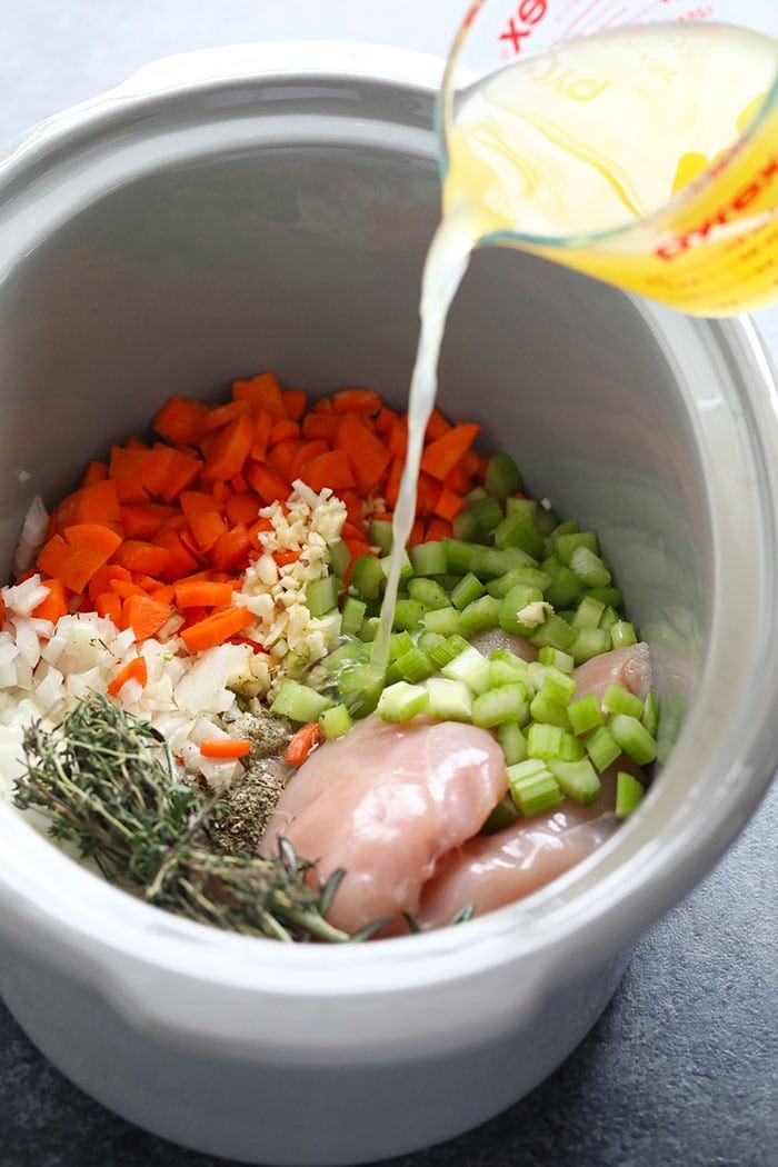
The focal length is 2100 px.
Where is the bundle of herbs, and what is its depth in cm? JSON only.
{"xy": [165, 830], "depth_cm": 65.2}
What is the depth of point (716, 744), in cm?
63.9
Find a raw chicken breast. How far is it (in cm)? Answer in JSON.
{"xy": [388, 810], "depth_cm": 67.3}
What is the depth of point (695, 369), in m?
0.702
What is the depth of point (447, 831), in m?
0.673
